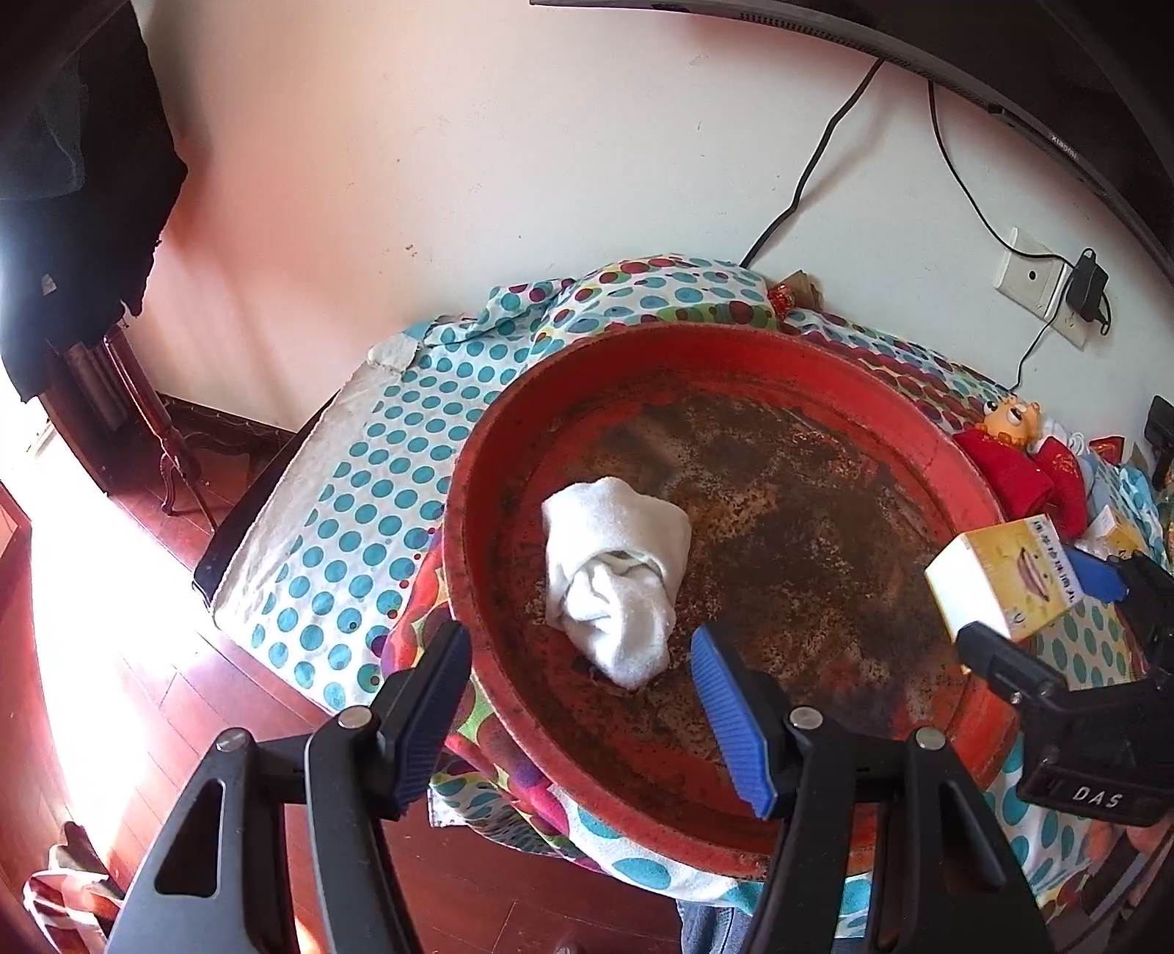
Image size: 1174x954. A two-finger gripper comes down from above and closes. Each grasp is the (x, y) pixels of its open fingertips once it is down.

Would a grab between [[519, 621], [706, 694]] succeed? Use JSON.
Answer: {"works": false, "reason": "slips"}

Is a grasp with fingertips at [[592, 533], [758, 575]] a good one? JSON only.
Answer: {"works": false, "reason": "finger_hits_object"}

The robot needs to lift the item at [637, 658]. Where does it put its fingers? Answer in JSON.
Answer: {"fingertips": [[514, 559], [701, 610]]}

